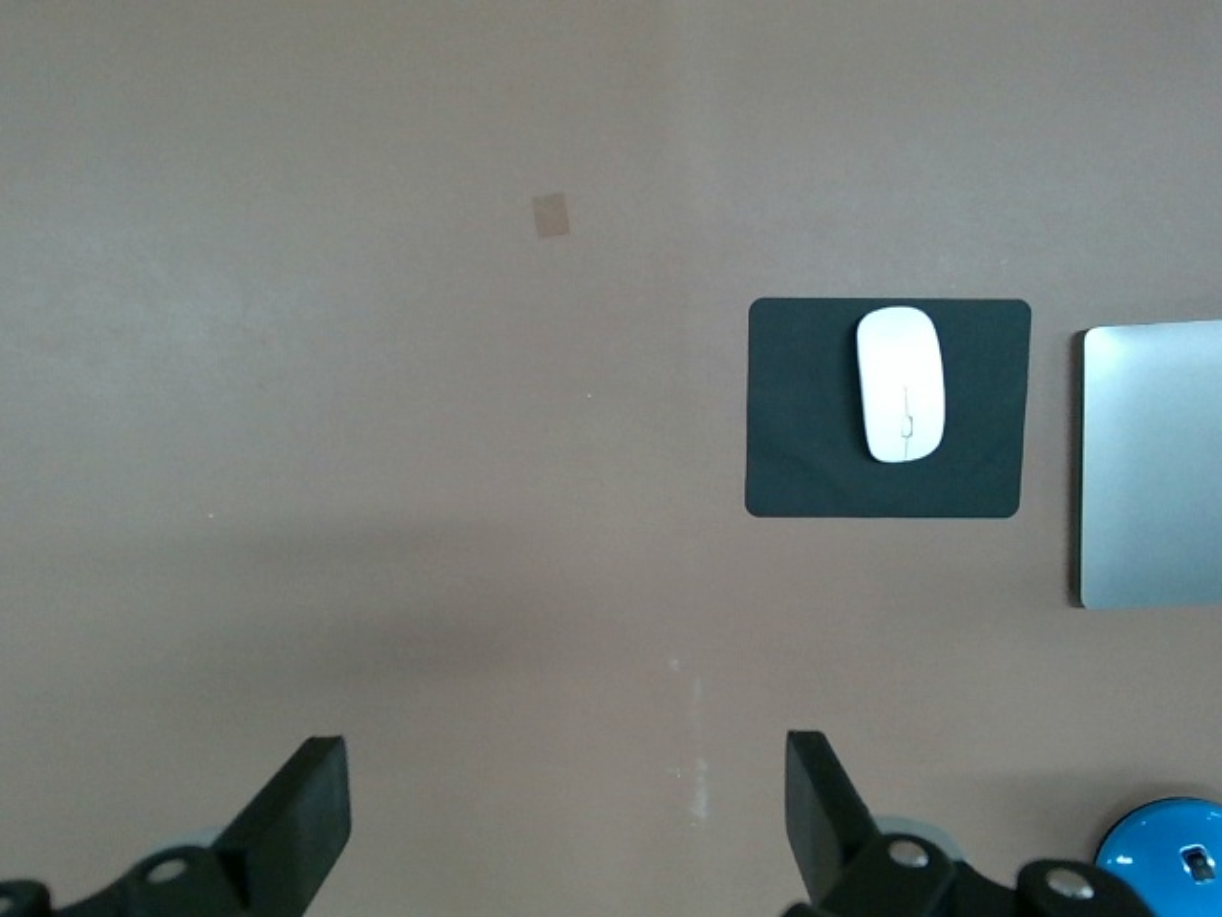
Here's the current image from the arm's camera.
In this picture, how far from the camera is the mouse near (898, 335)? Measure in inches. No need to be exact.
21

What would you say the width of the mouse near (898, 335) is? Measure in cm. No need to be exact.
6

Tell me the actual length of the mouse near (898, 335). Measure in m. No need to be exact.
0.11

